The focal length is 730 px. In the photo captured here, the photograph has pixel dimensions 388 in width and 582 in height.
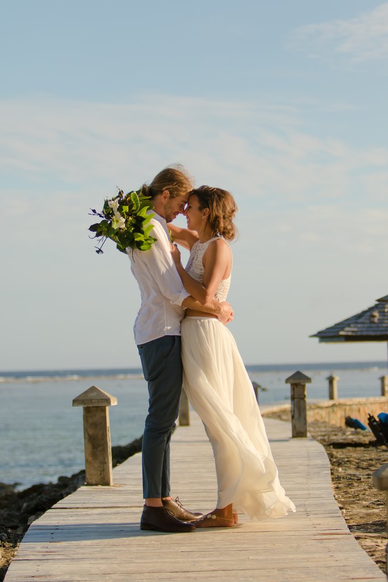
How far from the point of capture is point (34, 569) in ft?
12.9

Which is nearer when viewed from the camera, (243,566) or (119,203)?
(243,566)

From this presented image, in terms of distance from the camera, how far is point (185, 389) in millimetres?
4961

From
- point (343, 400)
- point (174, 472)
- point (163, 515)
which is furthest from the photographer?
point (343, 400)

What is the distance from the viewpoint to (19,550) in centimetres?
432

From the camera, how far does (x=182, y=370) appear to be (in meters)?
4.86

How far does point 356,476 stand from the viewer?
794 cm

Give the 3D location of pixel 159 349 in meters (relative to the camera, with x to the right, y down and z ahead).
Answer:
(-0.22, 0.38, 4.72)

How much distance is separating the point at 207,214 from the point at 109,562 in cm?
223

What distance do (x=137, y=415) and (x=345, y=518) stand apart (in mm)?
31999

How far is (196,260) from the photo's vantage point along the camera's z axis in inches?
194

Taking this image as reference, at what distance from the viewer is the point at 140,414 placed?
3791 cm

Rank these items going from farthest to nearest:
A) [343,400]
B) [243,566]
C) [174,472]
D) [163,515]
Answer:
[343,400] > [174,472] > [163,515] > [243,566]

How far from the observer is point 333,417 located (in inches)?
885

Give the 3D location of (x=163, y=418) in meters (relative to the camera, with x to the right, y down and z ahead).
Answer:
(-0.20, 0.82, 4.73)

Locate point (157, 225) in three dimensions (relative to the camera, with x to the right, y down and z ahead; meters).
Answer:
(-0.24, -0.42, 4.77)

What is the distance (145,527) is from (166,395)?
2.91 feet

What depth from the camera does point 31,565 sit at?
4016mm

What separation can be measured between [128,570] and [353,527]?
6.94 feet

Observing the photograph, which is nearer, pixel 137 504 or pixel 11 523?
pixel 137 504

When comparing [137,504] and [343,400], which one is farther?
[343,400]

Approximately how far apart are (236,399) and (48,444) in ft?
66.6

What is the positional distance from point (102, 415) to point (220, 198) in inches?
106
